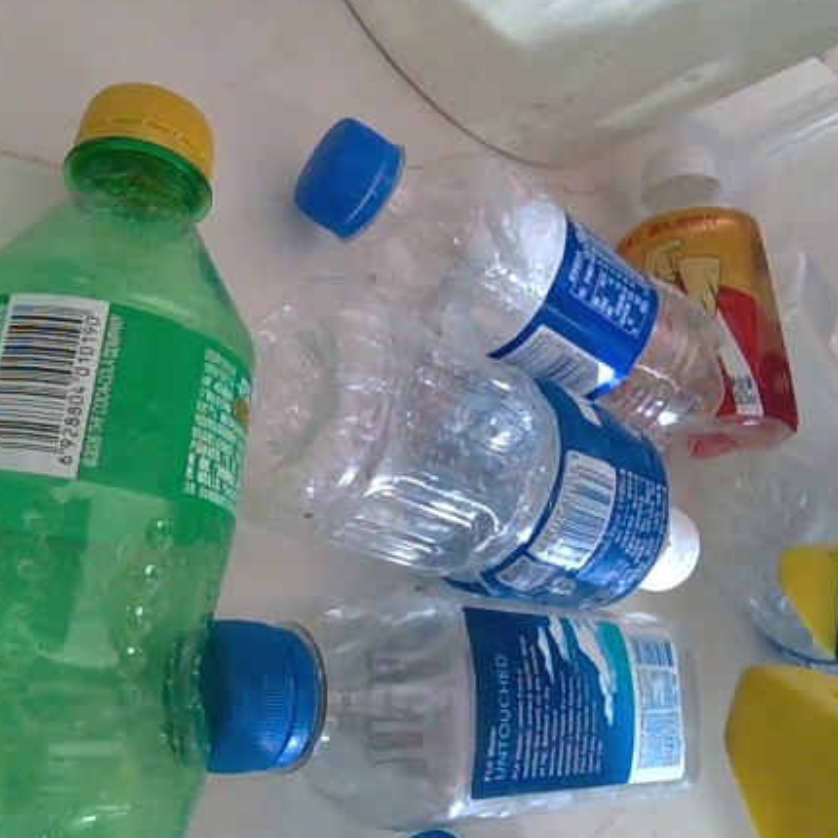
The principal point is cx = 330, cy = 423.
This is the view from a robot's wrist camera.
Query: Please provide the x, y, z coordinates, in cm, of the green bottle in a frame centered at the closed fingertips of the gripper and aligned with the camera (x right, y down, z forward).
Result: (-4.3, -1.3, 2.5)
